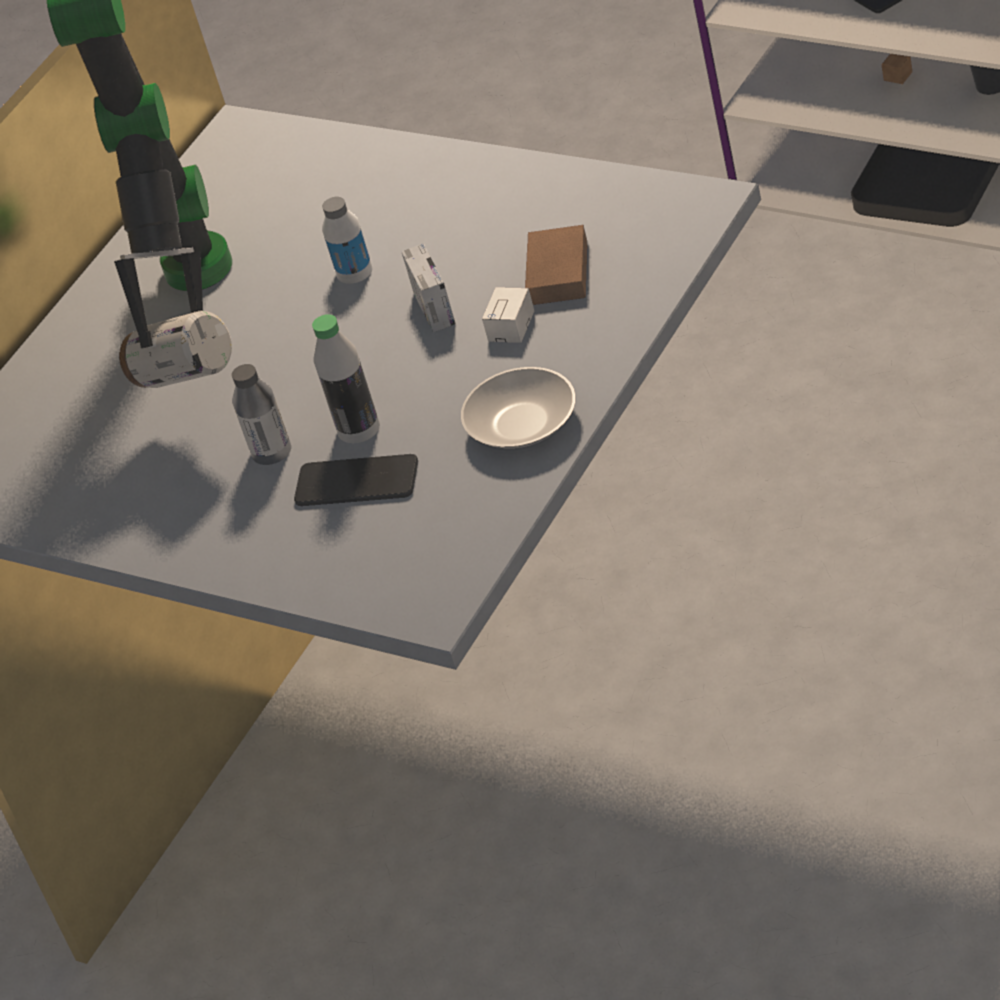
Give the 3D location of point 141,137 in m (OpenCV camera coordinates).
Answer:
(-0.433, -0.438, 3.581)

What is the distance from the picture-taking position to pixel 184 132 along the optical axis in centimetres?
413.3

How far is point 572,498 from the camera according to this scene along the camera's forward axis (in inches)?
189.09

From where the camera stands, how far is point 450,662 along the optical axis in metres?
3.325

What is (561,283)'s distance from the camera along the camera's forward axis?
12.133ft

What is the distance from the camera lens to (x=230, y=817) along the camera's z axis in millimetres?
4453

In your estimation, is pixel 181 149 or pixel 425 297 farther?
pixel 181 149

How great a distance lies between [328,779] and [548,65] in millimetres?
1791

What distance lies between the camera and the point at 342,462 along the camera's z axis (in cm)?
357.1

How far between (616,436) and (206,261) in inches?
46.66

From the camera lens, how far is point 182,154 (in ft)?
13.577

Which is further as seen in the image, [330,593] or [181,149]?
[181,149]

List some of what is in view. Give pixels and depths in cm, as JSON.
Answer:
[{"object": "phone", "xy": [356, 480], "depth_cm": 354.2}]

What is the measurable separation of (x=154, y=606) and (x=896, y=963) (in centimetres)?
117.2

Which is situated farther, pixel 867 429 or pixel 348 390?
pixel 867 429

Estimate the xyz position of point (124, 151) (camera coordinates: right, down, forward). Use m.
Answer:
(-0.454, -0.421, 3.583)

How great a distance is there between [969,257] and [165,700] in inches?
63.61

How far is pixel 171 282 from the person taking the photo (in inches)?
153.25
